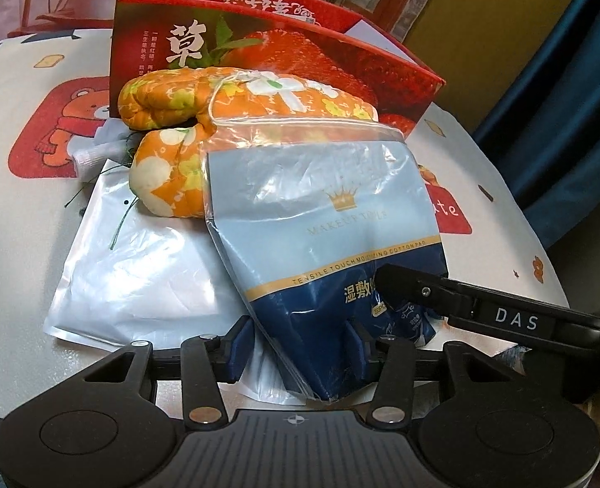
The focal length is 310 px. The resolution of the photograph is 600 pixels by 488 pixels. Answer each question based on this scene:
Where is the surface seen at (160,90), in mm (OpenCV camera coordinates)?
(-81, -90, 152)

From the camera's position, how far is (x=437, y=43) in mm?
592

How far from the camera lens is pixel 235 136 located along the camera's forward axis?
0.15 m

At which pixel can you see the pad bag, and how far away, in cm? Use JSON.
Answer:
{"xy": [326, 235], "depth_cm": 15.0}

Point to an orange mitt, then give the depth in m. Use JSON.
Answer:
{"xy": [202, 131], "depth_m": 0.152}

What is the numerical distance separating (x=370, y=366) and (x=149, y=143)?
0.15 m

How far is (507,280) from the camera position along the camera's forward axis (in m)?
0.30

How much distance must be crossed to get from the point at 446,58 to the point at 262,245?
762 millimetres

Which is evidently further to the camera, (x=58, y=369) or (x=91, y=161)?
(x=91, y=161)

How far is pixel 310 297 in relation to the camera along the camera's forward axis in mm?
140

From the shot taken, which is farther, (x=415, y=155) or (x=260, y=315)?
(x=415, y=155)

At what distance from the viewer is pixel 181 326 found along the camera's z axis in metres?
0.14

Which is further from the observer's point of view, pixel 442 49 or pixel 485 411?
pixel 442 49

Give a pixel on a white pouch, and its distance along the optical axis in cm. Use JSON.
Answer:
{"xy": [136, 267], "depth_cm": 13.9}

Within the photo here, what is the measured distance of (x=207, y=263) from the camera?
153 mm

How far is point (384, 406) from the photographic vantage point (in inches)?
2.44

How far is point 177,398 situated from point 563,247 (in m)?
0.59

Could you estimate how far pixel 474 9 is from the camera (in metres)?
0.49

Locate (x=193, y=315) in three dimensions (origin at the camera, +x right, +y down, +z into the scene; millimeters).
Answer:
(-52, 35, 143)

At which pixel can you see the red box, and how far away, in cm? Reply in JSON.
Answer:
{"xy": [261, 48], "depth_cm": 20.0}
